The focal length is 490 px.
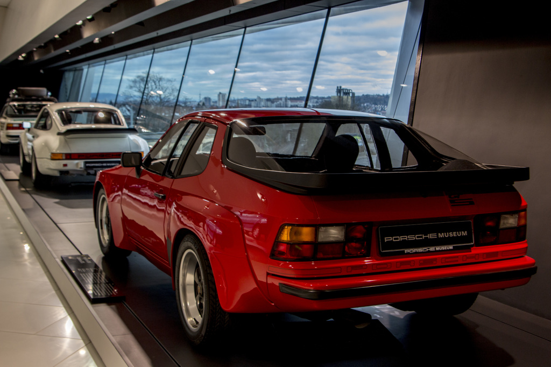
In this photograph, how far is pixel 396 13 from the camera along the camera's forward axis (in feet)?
24.1

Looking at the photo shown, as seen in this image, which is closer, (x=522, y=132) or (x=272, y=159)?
(x=272, y=159)

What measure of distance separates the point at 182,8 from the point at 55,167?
14.5 ft

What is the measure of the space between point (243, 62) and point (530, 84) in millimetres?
8436

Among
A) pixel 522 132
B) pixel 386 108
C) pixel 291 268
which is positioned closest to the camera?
pixel 291 268

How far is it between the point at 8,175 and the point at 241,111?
9312 mm

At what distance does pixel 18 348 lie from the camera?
10.7ft

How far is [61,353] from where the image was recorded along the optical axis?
3.22 meters

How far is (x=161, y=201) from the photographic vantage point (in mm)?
3428

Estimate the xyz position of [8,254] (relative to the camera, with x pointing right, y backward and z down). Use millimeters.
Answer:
(-2959, -5449, 791)

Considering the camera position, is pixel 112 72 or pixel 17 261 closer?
pixel 17 261

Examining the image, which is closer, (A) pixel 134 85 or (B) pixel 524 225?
(B) pixel 524 225

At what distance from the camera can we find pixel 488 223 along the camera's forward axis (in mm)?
2713

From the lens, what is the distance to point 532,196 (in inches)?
151

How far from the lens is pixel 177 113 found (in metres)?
15.2

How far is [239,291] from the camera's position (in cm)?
254

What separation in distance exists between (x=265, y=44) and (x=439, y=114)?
6654mm

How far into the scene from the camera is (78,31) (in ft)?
48.5

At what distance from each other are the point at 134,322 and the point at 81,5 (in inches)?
336

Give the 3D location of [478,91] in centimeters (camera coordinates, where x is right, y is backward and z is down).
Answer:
(180, -436, -82)

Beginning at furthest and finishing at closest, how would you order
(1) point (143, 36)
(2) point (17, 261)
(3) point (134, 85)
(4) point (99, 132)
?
(3) point (134, 85) > (1) point (143, 36) > (4) point (99, 132) > (2) point (17, 261)

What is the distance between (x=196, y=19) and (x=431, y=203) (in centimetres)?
862

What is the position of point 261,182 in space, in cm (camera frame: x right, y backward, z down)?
(-7, -254, 0)
